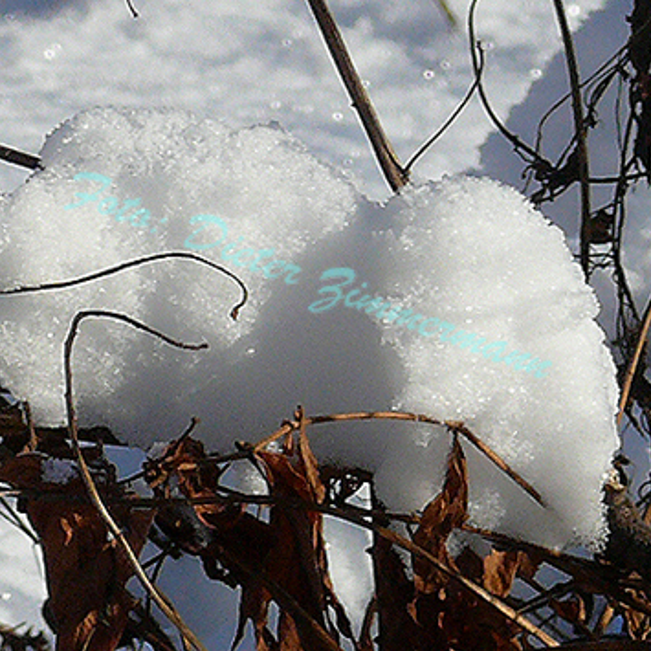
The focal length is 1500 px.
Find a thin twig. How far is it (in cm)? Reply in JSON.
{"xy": [409, 419], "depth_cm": 49.7}
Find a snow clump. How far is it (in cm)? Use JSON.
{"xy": [305, 312], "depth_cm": 52.8}
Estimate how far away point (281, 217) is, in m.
0.539
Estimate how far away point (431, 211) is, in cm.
52.6
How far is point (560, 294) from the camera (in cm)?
52.3
